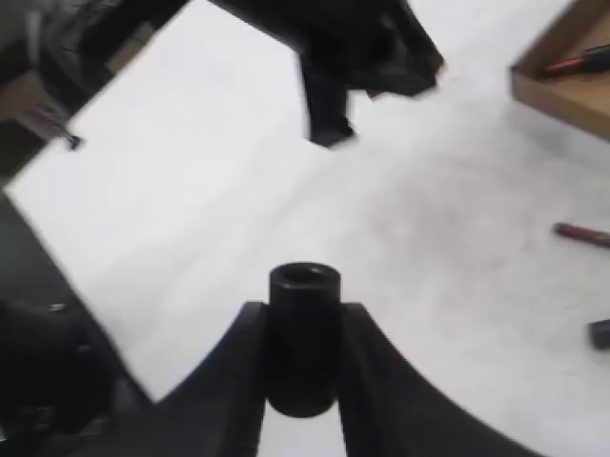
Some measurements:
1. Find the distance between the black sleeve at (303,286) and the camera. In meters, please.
Somewhere near 0.105m.
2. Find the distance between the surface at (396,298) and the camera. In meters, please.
Somewhere near 0.375m.
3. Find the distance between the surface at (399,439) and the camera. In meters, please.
Somewhere near 0.064m.
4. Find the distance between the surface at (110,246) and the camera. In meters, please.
Somewhere near 0.540m.
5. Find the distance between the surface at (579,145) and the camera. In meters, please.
Somewhere near 0.374m.
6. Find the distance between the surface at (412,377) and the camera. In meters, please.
Somewhere near 0.083m.
